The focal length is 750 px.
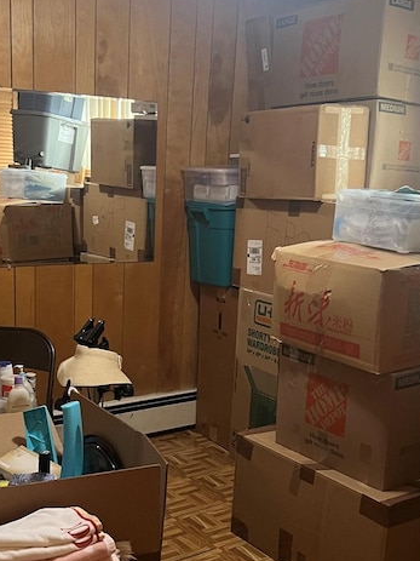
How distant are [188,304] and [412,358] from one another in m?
1.77

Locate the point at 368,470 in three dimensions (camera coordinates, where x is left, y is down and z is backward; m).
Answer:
(-0.51, 0.61, -2.38)

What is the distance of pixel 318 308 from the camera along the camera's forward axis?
8.04ft

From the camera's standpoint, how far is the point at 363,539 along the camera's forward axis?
232cm

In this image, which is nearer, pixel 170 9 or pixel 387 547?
pixel 387 547

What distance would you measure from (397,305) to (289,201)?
44.5 inches

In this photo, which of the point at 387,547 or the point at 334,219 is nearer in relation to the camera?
the point at 387,547

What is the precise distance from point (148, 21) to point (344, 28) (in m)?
0.90

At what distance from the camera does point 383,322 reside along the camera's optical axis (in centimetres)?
225

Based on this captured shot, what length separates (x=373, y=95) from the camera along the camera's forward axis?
3173 millimetres

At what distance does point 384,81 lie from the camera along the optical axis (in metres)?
3.17

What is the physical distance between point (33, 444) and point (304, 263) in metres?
1.09

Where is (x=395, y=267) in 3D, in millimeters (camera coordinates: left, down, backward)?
(-546, -36, -2256)

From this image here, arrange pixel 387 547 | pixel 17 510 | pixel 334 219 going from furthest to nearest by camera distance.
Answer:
pixel 334 219, pixel 387 547, pixel 17 510

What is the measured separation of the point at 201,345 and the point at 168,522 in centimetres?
119

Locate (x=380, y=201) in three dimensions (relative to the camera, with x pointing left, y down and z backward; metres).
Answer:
(-0.55, -0.25, -2.51)

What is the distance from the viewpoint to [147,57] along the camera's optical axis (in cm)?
359

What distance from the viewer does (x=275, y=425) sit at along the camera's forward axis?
2857mm

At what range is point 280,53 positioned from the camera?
359 cm

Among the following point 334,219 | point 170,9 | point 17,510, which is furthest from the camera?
point 170,9

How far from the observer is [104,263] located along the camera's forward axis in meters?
3.61

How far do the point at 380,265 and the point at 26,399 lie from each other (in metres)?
1.28

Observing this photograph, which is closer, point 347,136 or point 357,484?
point 357,484
